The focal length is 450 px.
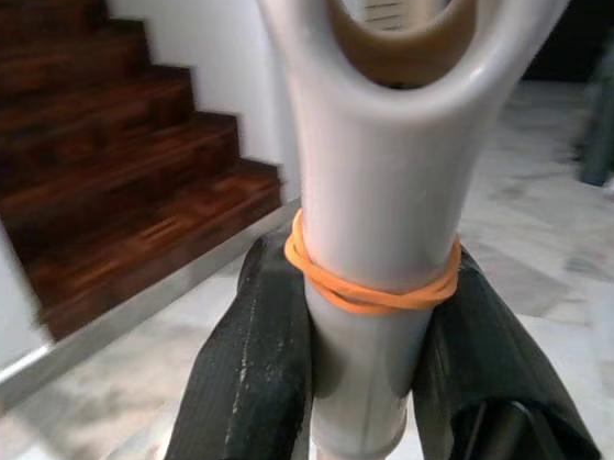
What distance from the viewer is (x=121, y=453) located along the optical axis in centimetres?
99.6

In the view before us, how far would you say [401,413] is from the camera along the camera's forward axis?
93 millimetres

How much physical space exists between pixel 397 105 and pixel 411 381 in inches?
1.99

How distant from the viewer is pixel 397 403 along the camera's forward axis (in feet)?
0.280

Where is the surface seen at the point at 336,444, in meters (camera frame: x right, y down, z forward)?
(0.006, 0.045, 0.095)

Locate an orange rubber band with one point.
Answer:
(371, 287)

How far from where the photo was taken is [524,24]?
0.194 ft

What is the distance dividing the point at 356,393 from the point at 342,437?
0.020 metres

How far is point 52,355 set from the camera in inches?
45.36

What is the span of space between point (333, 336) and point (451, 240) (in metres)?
0.023

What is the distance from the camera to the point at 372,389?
0.253ft

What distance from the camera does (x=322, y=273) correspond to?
2.42 inches

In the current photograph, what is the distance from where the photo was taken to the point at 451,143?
0.207ft

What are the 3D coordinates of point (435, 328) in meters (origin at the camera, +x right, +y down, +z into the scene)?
(0.021, 0.016, 0.074)
